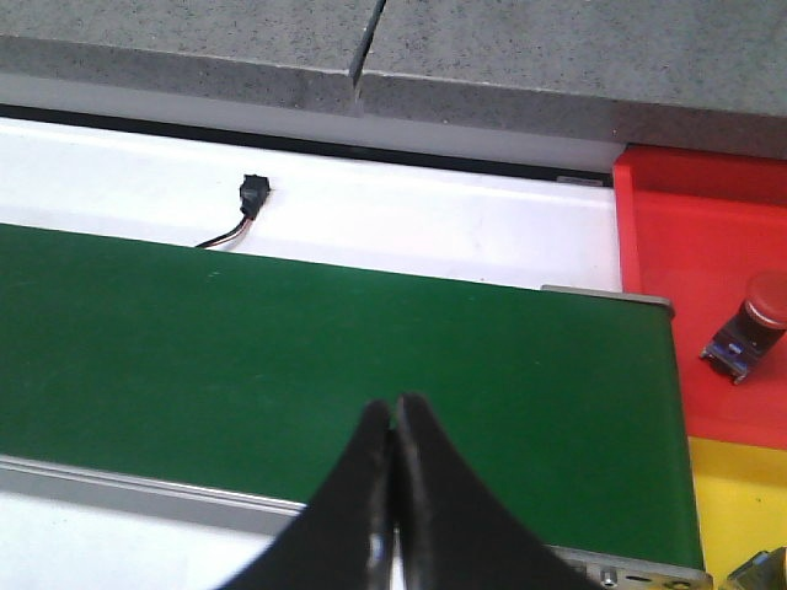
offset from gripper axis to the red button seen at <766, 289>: Right by 217 millimeters, down by 60 millimeters.
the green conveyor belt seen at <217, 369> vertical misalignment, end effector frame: Down by 95 millimeters.
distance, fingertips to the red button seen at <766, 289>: 328 millimeters.
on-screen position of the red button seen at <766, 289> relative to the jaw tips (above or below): Above.
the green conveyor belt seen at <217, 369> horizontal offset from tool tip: Left by 101 millimeters.
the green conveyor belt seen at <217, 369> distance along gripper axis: 203 millimeters.
